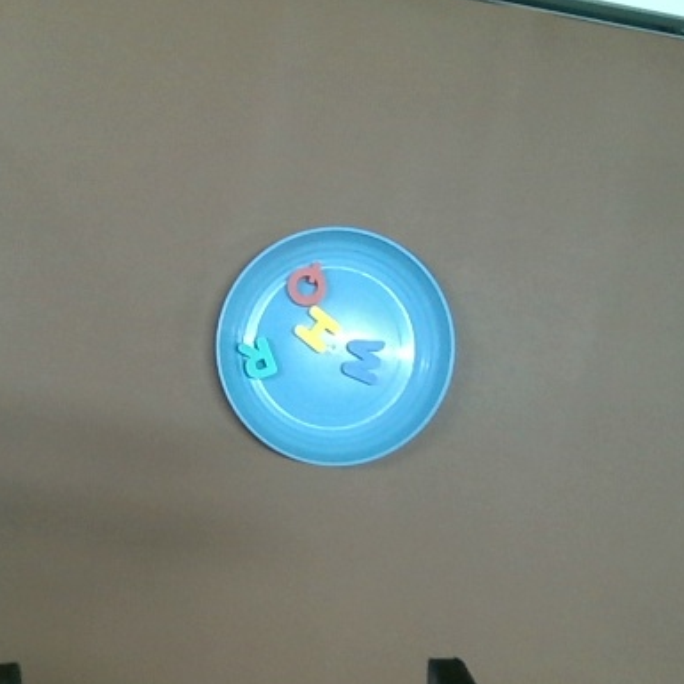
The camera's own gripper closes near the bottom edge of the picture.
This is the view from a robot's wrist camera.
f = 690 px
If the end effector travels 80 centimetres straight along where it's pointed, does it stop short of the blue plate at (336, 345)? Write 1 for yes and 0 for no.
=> 0
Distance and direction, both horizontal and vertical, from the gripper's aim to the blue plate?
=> Right by 6.9 centimetres, up by 7.2 centimetres.
